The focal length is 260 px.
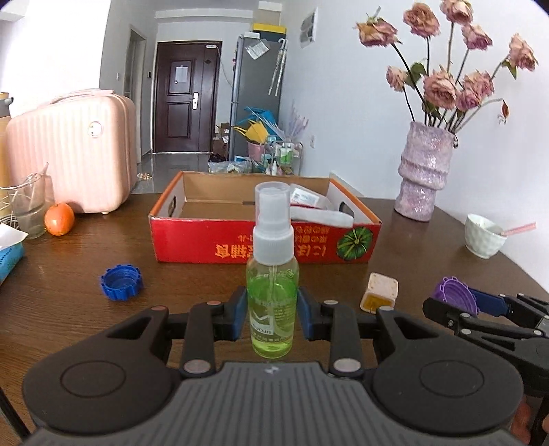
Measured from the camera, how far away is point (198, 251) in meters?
0.327

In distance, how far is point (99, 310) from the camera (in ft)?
0.759

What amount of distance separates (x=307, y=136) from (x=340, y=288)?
5.934ft

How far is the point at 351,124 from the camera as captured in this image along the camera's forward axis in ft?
4.196

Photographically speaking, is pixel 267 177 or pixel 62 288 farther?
pixel 267 177

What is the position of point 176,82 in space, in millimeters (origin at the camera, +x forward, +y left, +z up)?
(3713, 1671, 2532)

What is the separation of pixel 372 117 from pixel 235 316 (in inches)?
48.61

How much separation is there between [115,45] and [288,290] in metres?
3.193

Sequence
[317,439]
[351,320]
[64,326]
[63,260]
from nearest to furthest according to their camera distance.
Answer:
[317,439] < [351,320] < [64,326] < [63,260]

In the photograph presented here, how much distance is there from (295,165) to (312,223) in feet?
5.899

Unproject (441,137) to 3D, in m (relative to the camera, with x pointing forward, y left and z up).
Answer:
(0.465, -0.383, 0.208)

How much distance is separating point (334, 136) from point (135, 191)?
7.113 feet

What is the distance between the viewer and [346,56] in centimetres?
123.4

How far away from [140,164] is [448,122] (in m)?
3.924

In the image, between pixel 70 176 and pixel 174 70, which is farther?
pixel 174 70

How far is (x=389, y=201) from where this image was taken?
675 millimetres

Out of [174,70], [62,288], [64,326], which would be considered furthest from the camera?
[174,70]

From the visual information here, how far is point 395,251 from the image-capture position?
42.0 cm

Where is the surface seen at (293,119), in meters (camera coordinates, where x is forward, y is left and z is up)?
(2.262, -0.188, 1.028)

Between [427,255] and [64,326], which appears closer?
[64,326]

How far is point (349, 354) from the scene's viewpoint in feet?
0.212

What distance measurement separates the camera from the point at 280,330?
14.1 cm

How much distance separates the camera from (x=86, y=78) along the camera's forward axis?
1.694m
